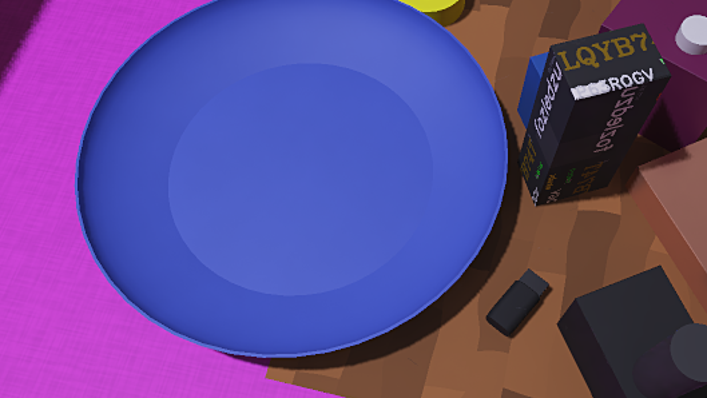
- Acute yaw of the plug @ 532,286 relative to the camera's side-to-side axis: 47°
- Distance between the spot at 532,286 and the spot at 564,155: 81 millimeters
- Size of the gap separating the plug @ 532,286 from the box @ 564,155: 48 millimeters
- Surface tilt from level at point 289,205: 0°
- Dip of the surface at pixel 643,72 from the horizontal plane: 1°
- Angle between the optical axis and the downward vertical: 28°
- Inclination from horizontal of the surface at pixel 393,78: 21°
